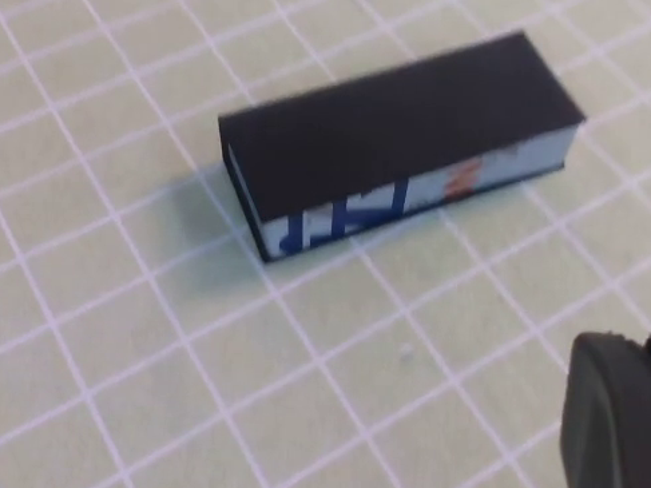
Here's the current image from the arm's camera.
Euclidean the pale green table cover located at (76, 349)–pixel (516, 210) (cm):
22.4
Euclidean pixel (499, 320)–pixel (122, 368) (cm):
17.5
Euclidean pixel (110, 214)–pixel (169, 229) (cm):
3.1
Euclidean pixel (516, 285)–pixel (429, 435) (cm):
8.8
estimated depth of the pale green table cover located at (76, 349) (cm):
36.8
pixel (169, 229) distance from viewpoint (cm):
40.2
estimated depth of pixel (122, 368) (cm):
36.5
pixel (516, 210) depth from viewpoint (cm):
41.4
